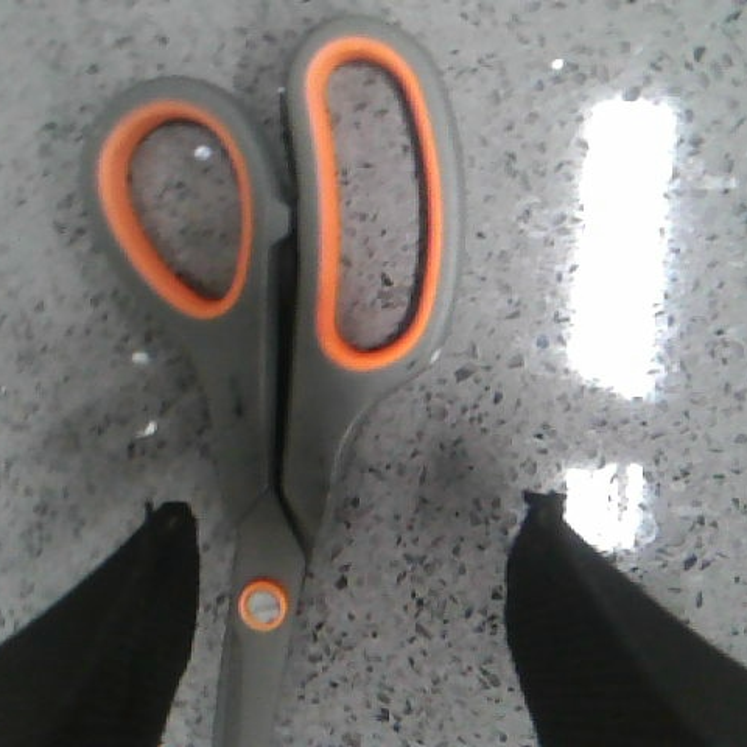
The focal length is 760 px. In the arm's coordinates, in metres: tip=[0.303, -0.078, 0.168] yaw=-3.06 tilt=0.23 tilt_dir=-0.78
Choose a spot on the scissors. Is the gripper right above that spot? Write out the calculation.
Scissors: pixel (273, 343)
Spot straight below the gripper: (388, 445)
Gap right in the image: about -0.025 m
Gap up in the image: about 0.024 m
Image right, in the arm's axes = (cos(yaw), sin(yaw)) = (cos(-3.06), sin(-3.06)) = (-0.997, -0.082)
Image up, in the arm's axes = (-sin(yaw), cos(yaw)) = (0.082, -0.997)
Move = gap right * image right + gap up * image up = -0.025 * (-0.997, -0.082) + 0.024 * (0.082, -0.997) = (0.027, -0.022) m
Goal = tip + move = (0.303, -0.078) + (0.027, -0.022) = (0.330, -0.100) m
Length of the move = sqrt(0.027^2 + (-0.022)^2) = 0.035 m
Lined up (within 0.02 m)? 0.035 >= 0.02, so no
